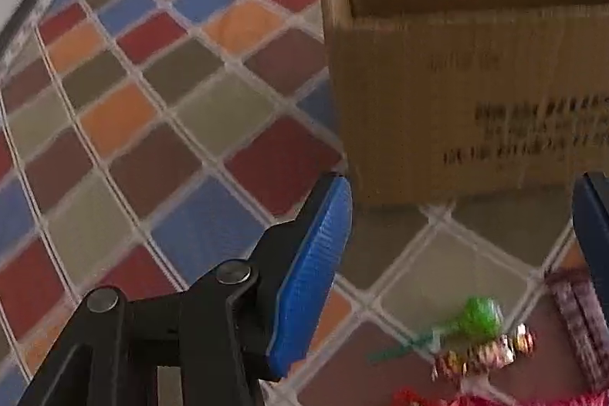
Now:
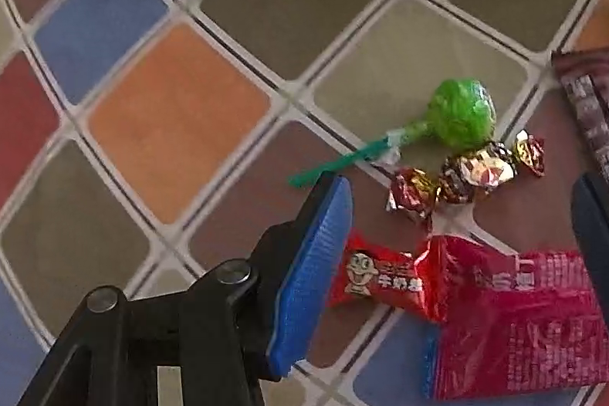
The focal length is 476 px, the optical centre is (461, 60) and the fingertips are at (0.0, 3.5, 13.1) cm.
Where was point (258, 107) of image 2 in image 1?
[342, 309]
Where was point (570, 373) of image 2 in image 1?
out of view
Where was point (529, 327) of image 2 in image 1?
out of view
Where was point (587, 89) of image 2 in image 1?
[569, 294]
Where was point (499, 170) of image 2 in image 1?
[504, 355]
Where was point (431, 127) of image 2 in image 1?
[460, 326]
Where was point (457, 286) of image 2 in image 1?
out of view
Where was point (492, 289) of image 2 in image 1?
out of view
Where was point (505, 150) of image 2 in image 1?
[508, 340]
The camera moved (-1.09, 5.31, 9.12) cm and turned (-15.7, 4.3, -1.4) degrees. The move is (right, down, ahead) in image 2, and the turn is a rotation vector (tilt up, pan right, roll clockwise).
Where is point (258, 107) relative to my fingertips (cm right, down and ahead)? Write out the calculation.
Same point in image 1: (342, 309)
Lens distortion: too large to triangulate
Depth by eye ≈ 17.5 cm
Right of the camera ≈ -8.0 cm
Down from the camera ≈ 1.9 cm
Offset = (right, down, depth) − fingertips = (-8.0, 1.9, 17.5) − (0.0, 3.5, 13.1) = (-8.0, -1.6, 4.4) cm
If I closed now, would that point be between the fingertips? no
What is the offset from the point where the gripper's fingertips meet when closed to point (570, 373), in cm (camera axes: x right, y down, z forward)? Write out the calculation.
Same point in image 1: out of view, so can't triangulate
Depth by eye ≈ 12.5 cm
Right of the camera ≈ 3.5 cm
Down from the camera ≈ 10.0 cm
Offset = (right, down, depth) − fingertips = (3.5, 10.0, 12.5) − (0.0, 3.5, 13.1) = (3.5, 6.5, -0.6) cm
If I closed now, would that point be between the fingertips? no
